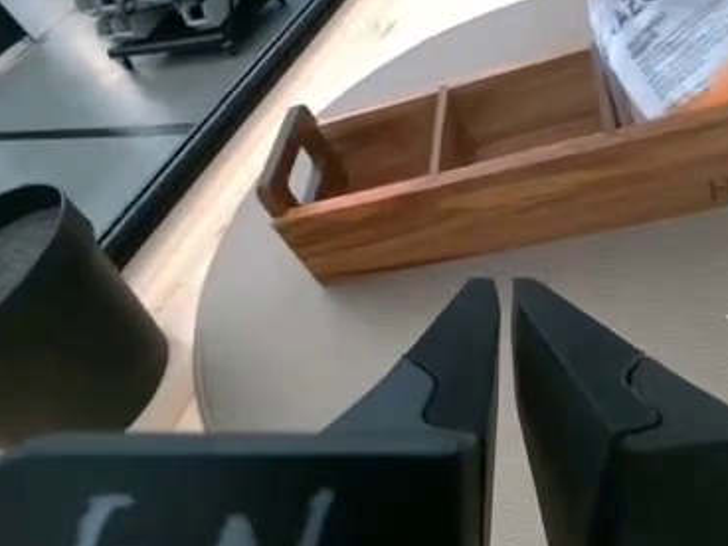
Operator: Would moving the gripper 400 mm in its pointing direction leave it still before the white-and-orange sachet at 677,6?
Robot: No.
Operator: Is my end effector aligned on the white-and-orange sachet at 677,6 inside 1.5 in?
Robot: No.
